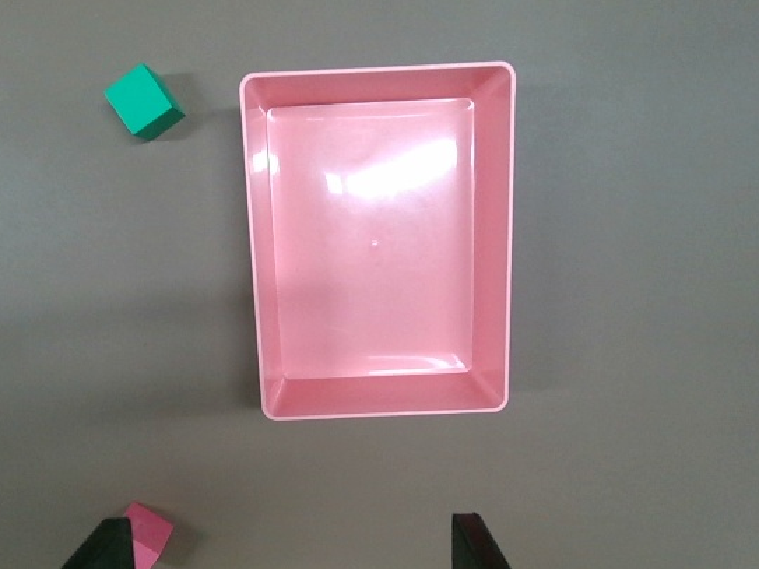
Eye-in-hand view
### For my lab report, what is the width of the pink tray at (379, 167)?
24.3 cm

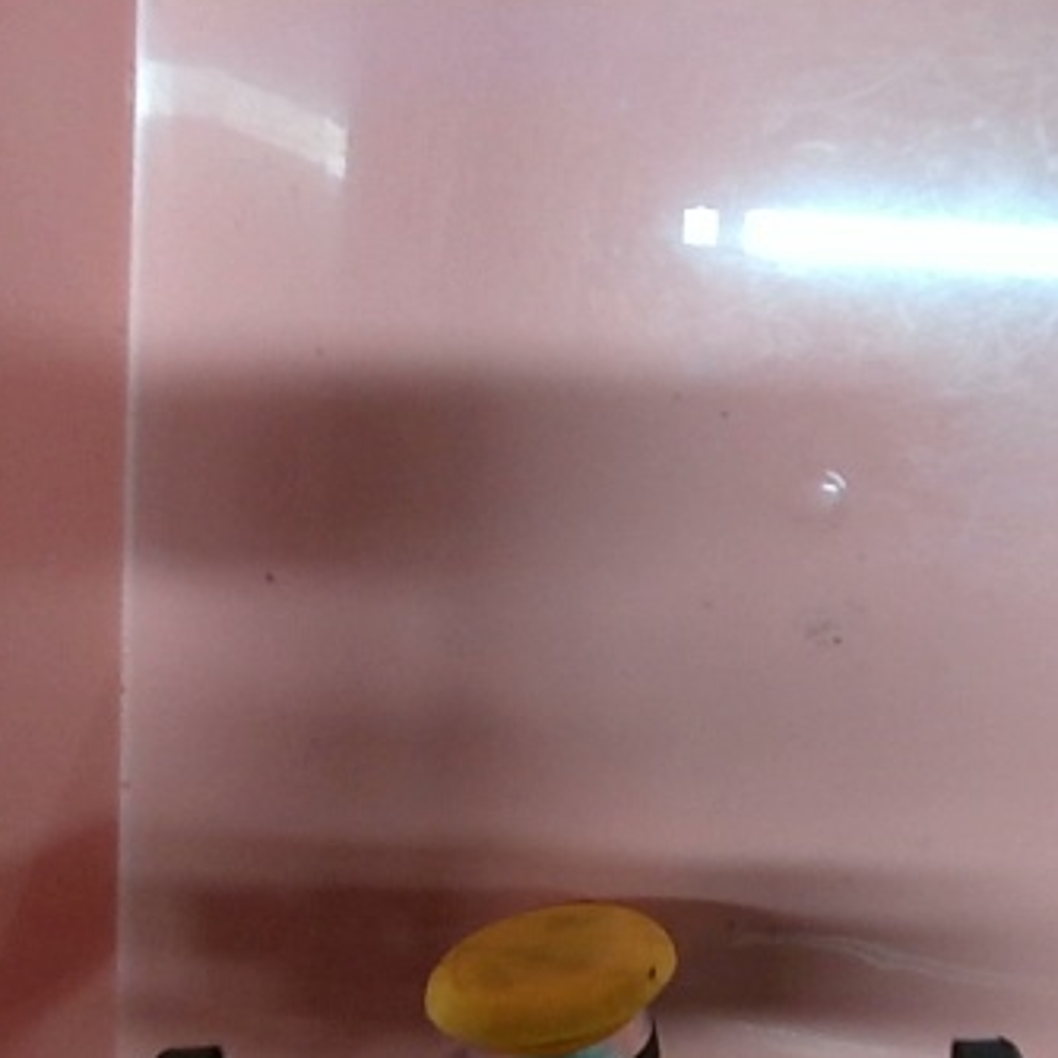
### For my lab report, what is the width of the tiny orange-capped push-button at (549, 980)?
3.8 cm

